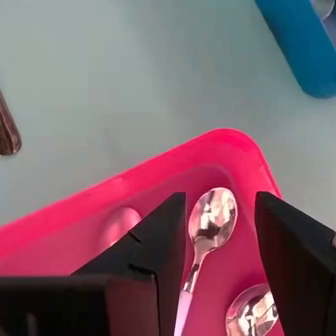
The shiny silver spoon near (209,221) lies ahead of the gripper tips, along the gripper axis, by 0.089 metres.
